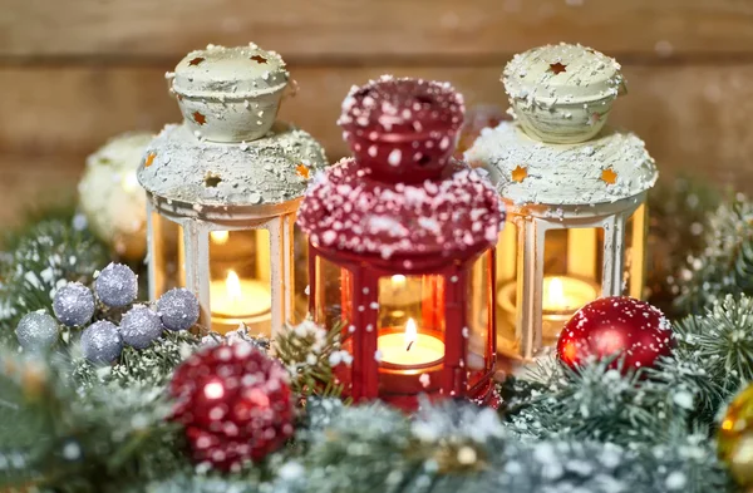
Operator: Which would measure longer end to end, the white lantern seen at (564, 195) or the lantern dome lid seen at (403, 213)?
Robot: Physically, out of the lantern dome lid seen at (403, 213) and the white lantern seen at (564, 195), the larger is the white lantern.
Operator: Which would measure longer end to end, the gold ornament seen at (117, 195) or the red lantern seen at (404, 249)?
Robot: Physically, out of the red lantern seen at (404, 249) and the gold ornament seen at (117, 195), the larger is the red lantern.
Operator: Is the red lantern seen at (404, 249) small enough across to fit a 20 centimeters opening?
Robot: yes
